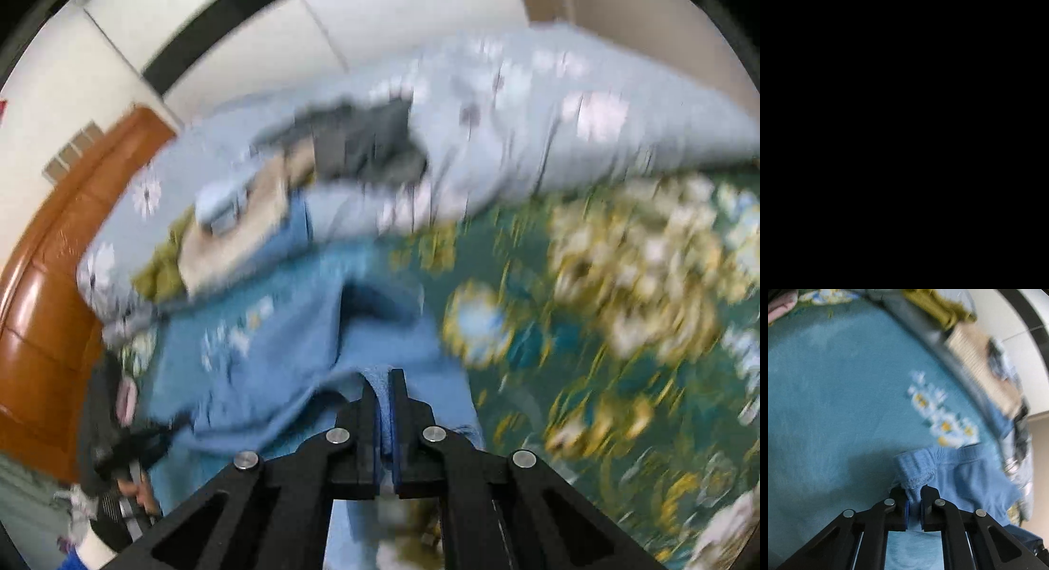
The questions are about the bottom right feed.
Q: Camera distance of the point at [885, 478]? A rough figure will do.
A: roughly 143 millimeters
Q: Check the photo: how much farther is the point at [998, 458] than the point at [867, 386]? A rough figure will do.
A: roughly 177 millimeters
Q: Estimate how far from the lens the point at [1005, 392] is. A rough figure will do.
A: roughly 292 millimeters
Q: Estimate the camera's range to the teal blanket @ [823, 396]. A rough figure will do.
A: roughly 124 millimeters
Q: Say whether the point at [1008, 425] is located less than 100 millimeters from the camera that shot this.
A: no
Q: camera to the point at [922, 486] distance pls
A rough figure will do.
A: roughly 97 millimeters
